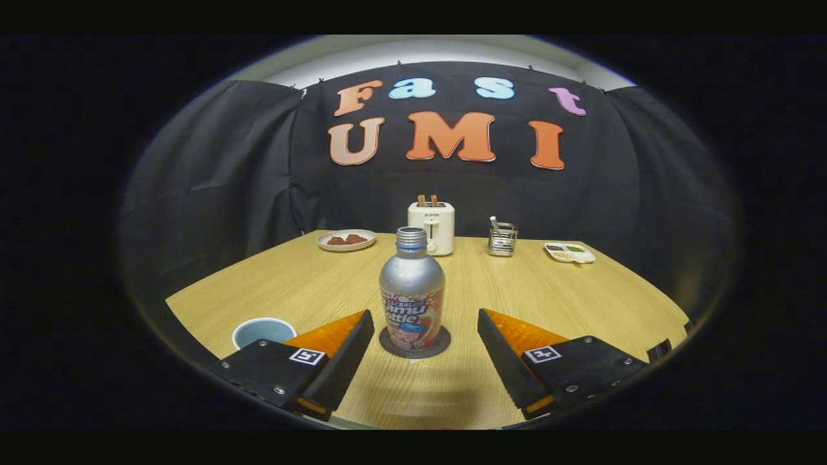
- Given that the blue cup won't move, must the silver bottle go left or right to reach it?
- Left.
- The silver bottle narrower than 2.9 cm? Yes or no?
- No.
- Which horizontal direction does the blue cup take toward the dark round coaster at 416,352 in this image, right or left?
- Right.
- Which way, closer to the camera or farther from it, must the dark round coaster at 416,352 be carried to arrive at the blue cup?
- Closer.
